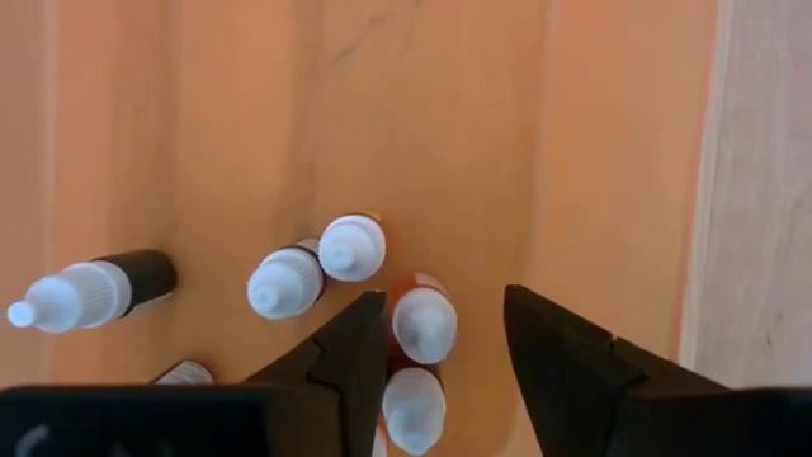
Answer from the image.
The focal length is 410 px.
(1) how much to nudge the hand left or right for the bottle at pixel column 105, row 287
Roughly is fine. Spell it out.
Solution: left four inches
(2) Depth of the bottle at pixel column 105, row 287 from the viewer? Roughly is fine. Spell it out.
Solution: four inches
